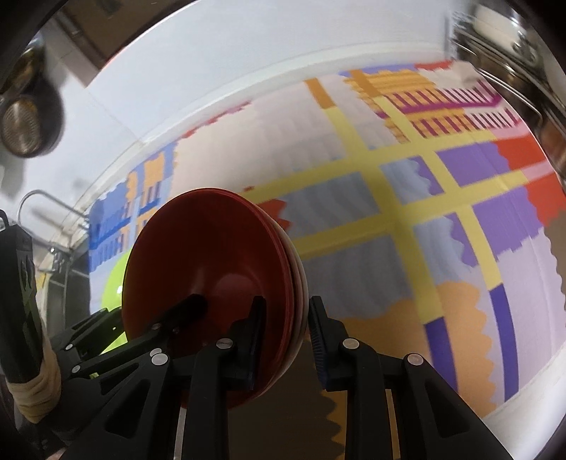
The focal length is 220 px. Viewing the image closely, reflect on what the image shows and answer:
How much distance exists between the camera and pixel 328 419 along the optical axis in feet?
0.494

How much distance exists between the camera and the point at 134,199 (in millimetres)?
357

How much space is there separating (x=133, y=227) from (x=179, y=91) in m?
0.262

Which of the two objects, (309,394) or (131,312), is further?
(309,394)

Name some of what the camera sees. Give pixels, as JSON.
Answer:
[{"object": "dark pan", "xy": [25, 124]}]

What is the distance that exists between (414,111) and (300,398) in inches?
15.39

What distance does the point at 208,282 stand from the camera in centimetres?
15.0

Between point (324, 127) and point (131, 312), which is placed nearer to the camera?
point (131, 312)

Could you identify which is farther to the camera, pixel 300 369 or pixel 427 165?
pixel 427 165

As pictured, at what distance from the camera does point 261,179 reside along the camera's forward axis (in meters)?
0.267

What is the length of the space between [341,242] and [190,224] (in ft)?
0.459

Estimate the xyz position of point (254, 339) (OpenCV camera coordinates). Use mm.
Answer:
(-13, 39, 83)

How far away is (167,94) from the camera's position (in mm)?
283

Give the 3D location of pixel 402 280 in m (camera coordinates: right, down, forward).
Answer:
(0.106, 0.034, 0.179)

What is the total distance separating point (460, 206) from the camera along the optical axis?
18.1 cm

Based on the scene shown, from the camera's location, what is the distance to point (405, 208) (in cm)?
20.0

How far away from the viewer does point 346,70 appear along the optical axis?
29.8cm

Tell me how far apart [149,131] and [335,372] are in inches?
19.11
